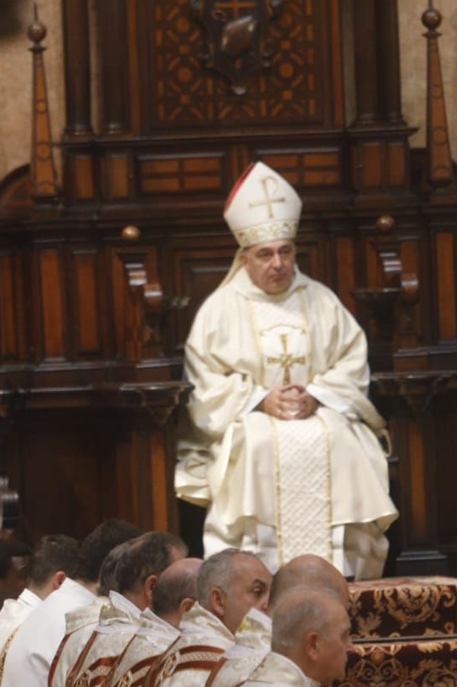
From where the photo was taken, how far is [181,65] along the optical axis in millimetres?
20129

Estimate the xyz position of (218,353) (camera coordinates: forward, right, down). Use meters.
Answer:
(18.71, -0.04, 0.04)

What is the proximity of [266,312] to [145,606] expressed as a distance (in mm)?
5815

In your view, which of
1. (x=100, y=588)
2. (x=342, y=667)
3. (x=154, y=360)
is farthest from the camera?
(x=154, y=360)

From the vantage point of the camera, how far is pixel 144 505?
18401 mm

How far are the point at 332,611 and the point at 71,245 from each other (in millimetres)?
9481

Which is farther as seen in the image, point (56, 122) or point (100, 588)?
point (56, 122)

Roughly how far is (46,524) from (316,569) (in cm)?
828

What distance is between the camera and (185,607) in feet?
40.2

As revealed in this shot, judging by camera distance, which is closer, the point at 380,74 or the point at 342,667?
the point at 342,667

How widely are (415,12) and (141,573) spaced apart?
818 cm

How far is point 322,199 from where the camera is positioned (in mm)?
20070

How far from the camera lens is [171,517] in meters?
18.4

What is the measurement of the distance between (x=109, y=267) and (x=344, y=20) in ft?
6.16

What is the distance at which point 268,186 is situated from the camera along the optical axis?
18540 mm

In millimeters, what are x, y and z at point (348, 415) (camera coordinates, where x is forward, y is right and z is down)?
(18439, 513, 308)

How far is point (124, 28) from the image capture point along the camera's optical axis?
19926 millimetres

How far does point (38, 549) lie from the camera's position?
1437cm

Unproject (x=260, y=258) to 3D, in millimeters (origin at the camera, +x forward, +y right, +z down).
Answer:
(18731, 138, -368)

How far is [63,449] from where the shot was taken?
19.7 meters

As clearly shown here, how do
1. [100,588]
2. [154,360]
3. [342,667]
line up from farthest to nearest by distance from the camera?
[154,360] > [100,588] > [342,667]

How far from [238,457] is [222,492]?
0.16 metres

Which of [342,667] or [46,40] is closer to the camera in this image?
[342,667]
